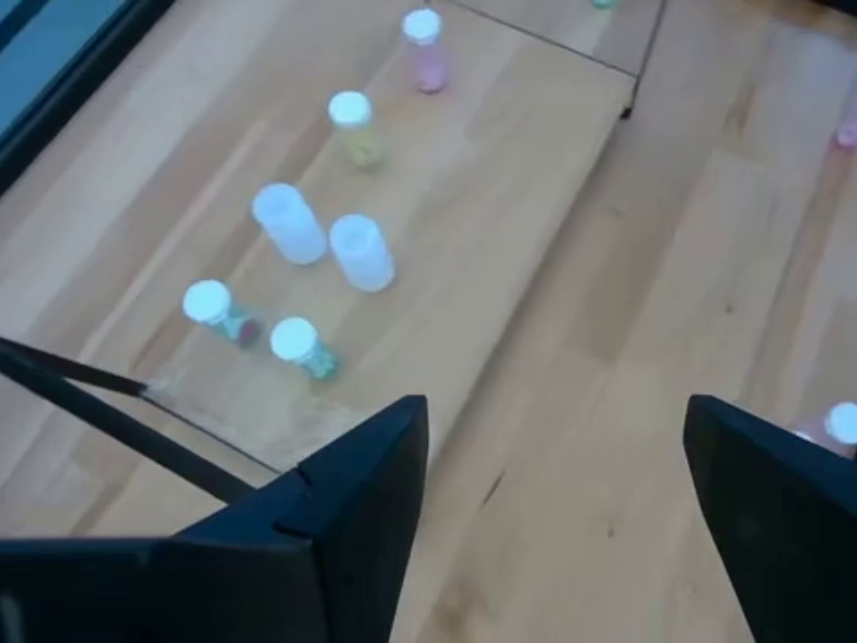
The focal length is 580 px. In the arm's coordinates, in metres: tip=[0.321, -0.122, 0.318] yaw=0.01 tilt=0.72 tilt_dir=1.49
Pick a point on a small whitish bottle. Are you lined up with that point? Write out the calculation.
Small whitish bottle: pixel (213, 309)
Going straight down, the gripper lands at: (483, 518)
Error right in the picture ≈ -0.169 m
Error up in the picture ≈ 0.115 m
Picture right, in the arm's axes = (cos(yaw), sin(yaw)) = (cos(0.01), sin(0.01)) = (1.000, 0.010)
Picture up, in the arm's axes = (-sin(yaw), cos(yaw)) = (-0.010, 1.000)
Move = error right · picture right + error up · picture up = -0.169 · (1.000, 0.010) + 0.115 · (-0.010, 1.000) = (-0.170, 0.113) m
Goal = tip + move = (0.321, -0.122) + (-0.170, 0.113) = (0.151, -0.009) m
Distance to move = √((-0.170)² + 0.113²) = 0.204 m
Lined up (within 0.02 m)? 0.204 ≥ 0.02, so no
